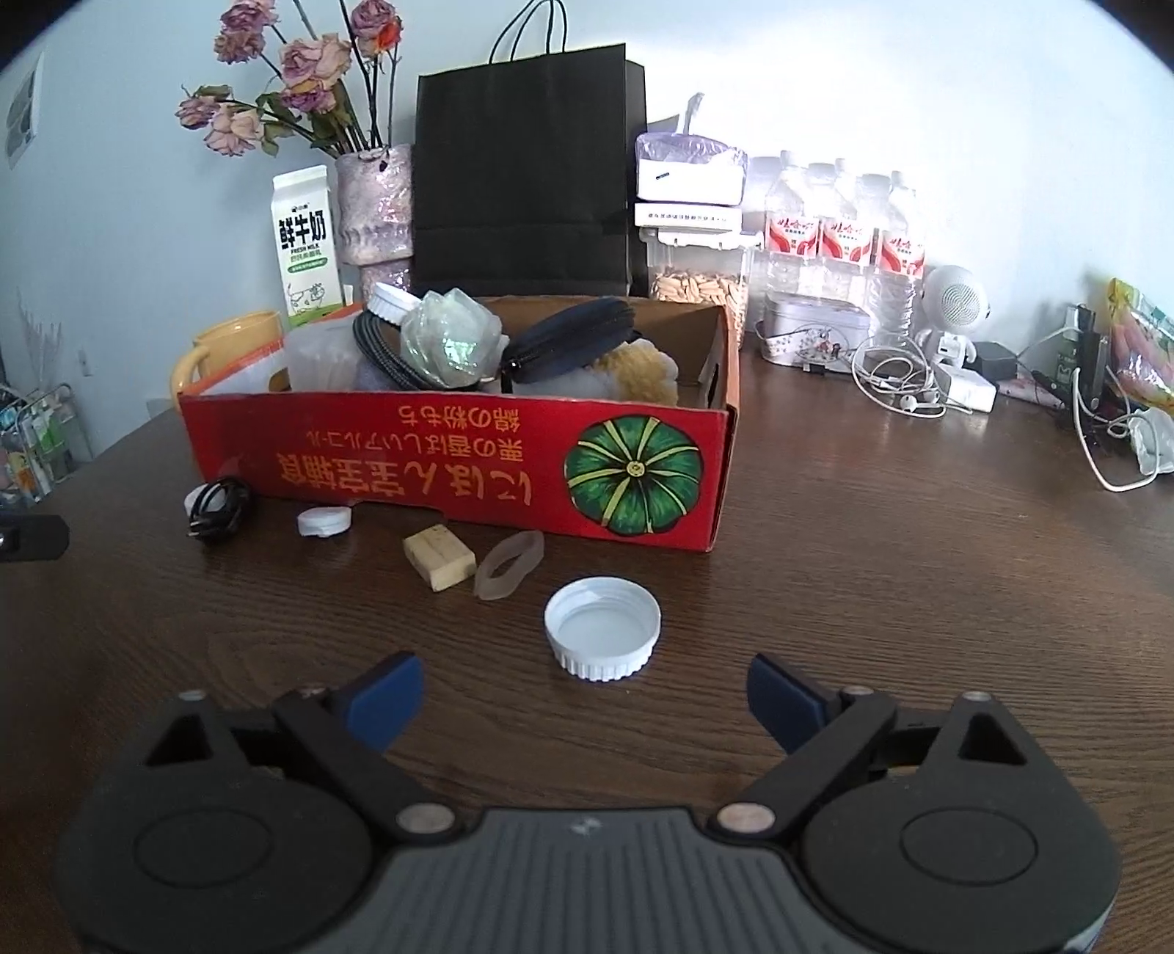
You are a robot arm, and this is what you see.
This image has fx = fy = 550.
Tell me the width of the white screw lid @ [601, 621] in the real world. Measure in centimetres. Looks like 4.0 cm.
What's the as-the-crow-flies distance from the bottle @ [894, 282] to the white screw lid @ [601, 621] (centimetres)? I get 53.8 cm.
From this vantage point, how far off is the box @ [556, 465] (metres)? The box @ [556, 465] sits about 0.237 m away.
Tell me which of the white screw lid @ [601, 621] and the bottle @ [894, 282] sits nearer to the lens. It's the white screw lid.
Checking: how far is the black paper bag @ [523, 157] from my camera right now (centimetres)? Looks like 47.4 cm.
